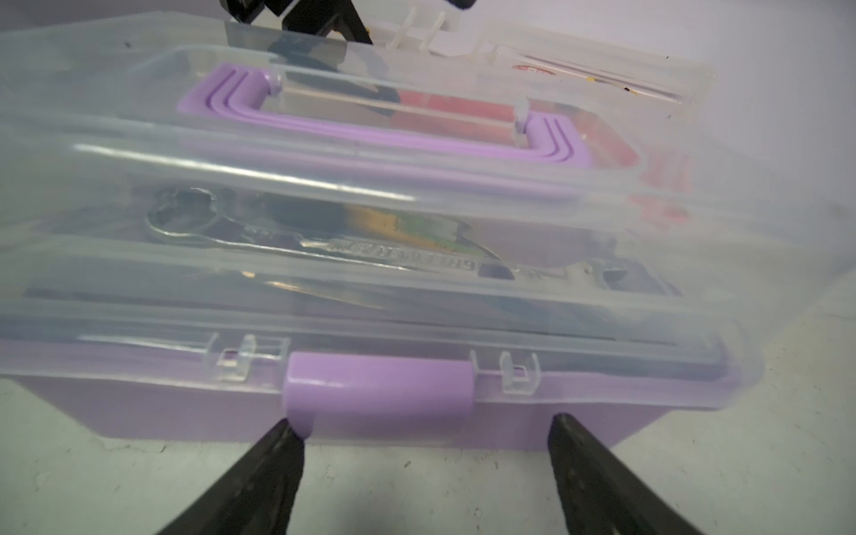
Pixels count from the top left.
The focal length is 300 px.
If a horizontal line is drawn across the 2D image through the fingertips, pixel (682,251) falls above it.
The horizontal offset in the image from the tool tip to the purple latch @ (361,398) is 16mm to the left.
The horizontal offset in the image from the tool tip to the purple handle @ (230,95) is 60mm to the left.
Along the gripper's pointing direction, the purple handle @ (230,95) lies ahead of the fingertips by 41mm.
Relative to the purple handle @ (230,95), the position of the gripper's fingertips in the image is lower.
